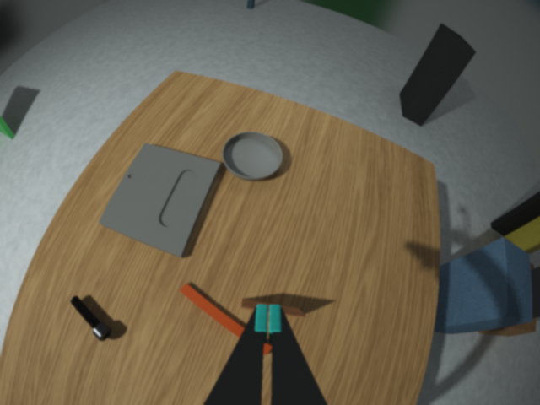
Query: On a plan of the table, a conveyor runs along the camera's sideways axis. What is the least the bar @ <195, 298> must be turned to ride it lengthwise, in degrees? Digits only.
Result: 35
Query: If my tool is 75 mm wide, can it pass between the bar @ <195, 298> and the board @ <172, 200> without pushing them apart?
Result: no
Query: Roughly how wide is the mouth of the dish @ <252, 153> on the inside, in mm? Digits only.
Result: 117
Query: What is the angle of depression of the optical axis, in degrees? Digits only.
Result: 61
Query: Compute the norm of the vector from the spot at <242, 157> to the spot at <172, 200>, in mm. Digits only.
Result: 166
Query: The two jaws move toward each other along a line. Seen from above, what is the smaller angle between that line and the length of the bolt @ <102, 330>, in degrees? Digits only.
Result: 30
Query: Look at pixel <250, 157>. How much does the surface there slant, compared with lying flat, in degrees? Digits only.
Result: 0
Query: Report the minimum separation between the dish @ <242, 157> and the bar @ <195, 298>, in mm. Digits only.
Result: 214
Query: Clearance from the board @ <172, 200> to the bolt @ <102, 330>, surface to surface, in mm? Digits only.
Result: 140
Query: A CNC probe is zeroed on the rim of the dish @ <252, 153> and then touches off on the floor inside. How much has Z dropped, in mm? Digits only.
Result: 16
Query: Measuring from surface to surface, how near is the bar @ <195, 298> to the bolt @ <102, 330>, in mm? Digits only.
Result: 139
